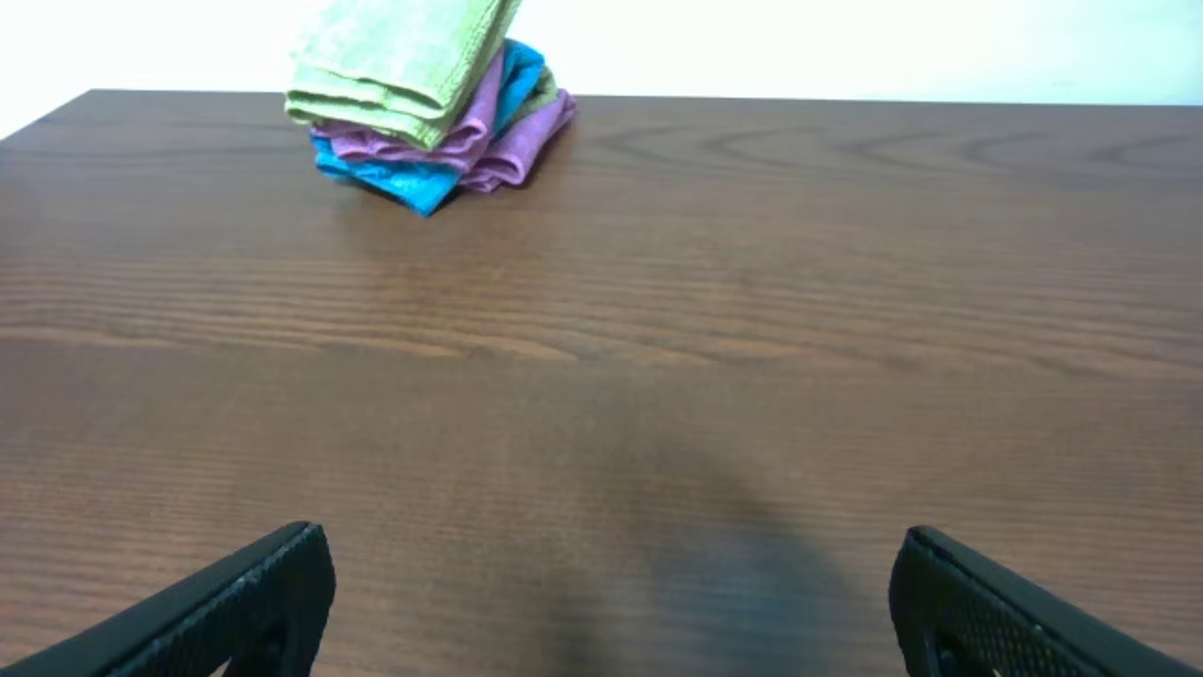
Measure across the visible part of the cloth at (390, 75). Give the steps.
True span ≈ 11.0 cm
Edge pixels: (294, 75), (482, 75)
Apparent span = 482 - 294 = 188 px
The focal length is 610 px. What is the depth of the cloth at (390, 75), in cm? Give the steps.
Distance = focal length * true span / apparent span = 610 * 11.0 / 188 = 35.7 cm
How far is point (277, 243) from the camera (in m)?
0.402
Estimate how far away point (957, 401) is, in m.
0.301
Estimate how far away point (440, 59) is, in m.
0.361
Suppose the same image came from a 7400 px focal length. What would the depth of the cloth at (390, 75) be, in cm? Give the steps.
Distance = focal length * true span / apparent span = 7400 * 11.0 / 188 = 433.0 cm
